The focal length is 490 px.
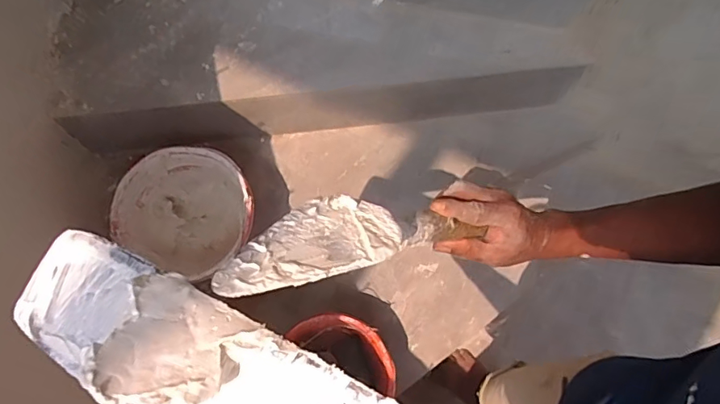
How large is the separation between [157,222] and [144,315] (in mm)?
728

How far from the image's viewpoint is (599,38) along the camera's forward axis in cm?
87.8

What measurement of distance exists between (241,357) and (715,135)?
3.516 feet

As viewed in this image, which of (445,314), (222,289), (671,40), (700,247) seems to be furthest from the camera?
(445,314)

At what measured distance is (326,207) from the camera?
34.9cm

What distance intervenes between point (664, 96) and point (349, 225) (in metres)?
0.87

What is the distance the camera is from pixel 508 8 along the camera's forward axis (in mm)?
925

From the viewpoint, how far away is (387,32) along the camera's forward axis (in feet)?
3.30

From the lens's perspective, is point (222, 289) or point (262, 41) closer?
point (222, 289)

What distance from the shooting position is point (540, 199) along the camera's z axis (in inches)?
48.81

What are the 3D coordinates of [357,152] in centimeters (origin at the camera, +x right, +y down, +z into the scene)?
(-0.5, -10.7, 106.2)

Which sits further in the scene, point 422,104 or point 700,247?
point 422,104

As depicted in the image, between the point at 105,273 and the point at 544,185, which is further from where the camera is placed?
the point at 544,185

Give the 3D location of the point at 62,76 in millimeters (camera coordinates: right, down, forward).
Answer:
(-560, -237, 906)

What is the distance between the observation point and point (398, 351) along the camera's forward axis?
3.637 feet

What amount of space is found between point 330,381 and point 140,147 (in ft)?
3.00

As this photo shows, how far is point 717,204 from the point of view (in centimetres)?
46.2

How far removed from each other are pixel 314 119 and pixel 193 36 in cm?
28.3

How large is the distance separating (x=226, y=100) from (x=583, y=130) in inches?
29.93

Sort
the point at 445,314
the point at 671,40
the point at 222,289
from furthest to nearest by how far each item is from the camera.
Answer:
1. the point at 445,314
2. the point at 671,40
3. the point at 222,289

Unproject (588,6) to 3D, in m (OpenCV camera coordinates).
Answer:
(0.393, -0.337, 0.863)

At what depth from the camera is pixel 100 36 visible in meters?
0.93

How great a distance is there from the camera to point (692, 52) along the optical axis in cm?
83.5
